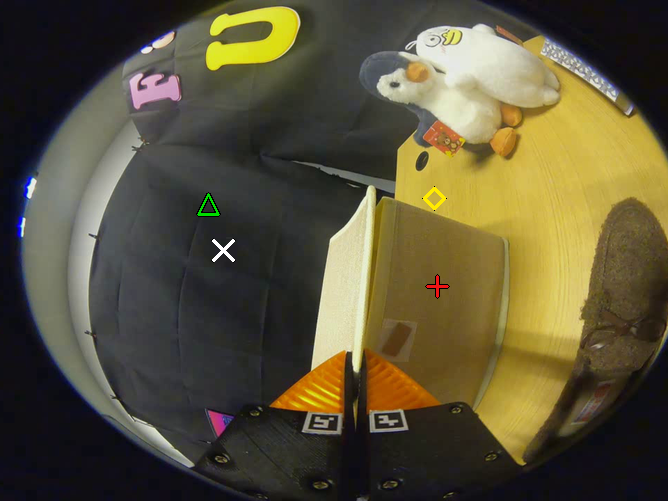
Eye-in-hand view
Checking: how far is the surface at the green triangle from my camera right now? 0.843 m
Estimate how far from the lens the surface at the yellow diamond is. 0.406 m
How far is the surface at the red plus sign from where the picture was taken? 0.168 m
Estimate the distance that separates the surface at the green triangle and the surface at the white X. 0.238 m
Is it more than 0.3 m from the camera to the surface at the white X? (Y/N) Y
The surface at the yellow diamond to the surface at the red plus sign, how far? 0.304 m
